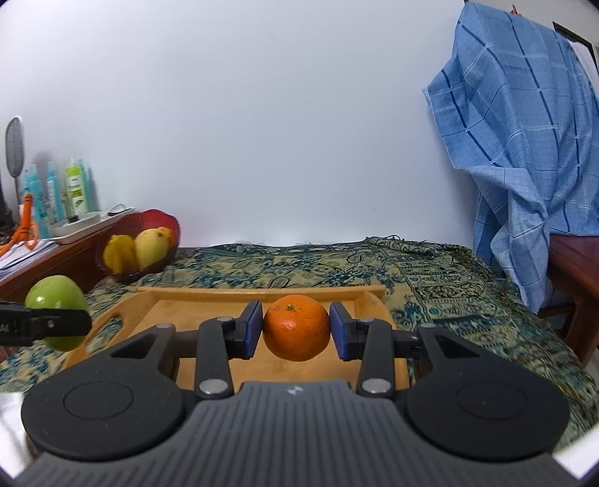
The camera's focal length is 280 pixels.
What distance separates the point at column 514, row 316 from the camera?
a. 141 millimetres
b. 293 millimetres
b
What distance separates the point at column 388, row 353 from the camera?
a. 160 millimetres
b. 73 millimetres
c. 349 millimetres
b
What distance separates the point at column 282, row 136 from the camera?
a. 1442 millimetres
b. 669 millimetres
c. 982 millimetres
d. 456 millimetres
b
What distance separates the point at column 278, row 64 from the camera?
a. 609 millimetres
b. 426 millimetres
a
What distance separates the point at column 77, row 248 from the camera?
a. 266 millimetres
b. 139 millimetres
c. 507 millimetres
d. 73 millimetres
c
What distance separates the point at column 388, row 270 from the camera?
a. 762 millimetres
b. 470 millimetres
b
